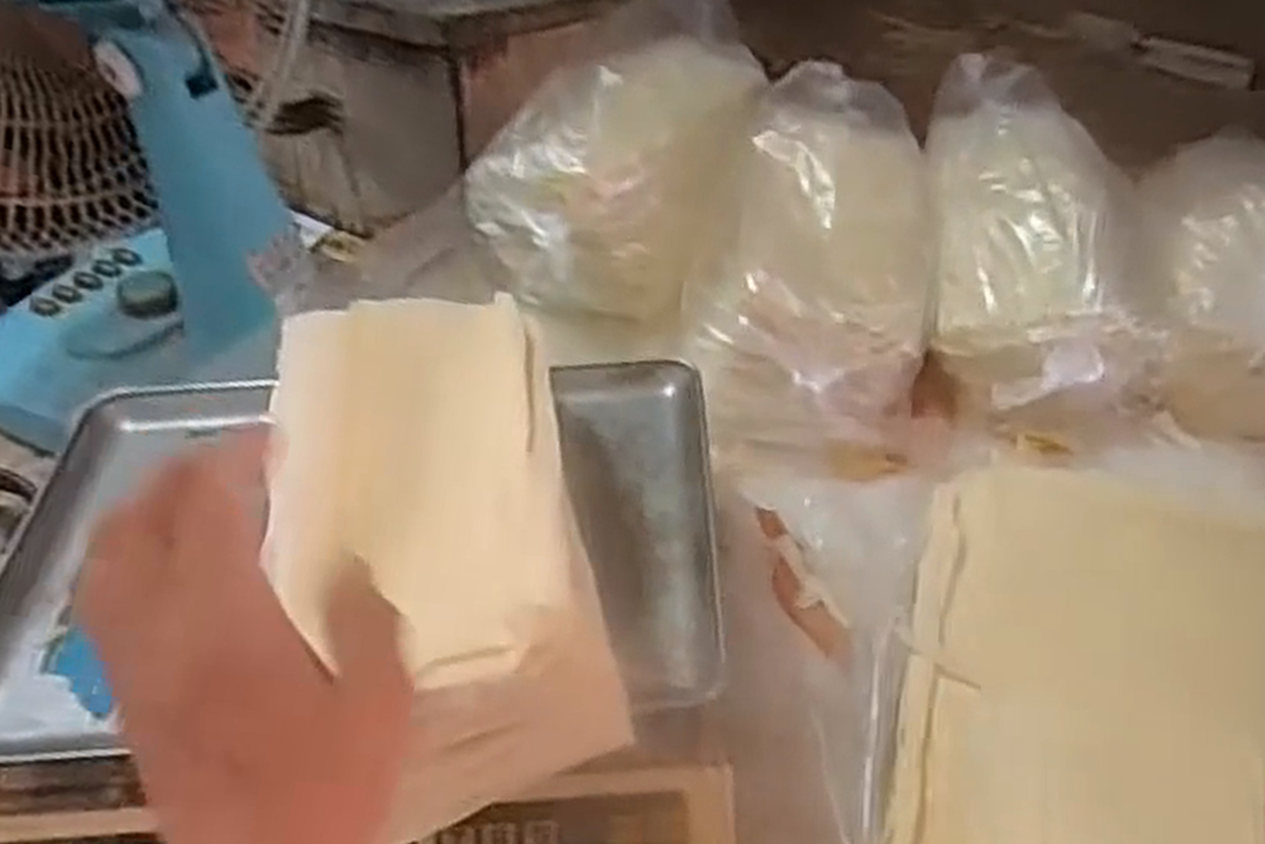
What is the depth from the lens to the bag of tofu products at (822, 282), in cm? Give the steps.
Edge pixels: (824, 61), (793, 452)
Actual size across the line of sight ≈ 28.3 cm
Size in pixels = √((824 - 793)² + (452 - 61)²) = 392 px
Focal length ≈ 1100 px
Distance from the camera = focal length · actual size / size in pixels = 1100 · 28.3 / 392 = 79.4 cm
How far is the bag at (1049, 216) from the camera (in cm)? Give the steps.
Edge pixels: (1024, 63), (1034, 419)
Actual size across the line of sight ≈ 25.9 cm
Size in pixels = √((1034 - 1024)² + (419 - 63)²) = 356 px
Distance from the camera = focal length · actual size / size in pixels = 1100 · 25.9 / 356 = 80.0 cm
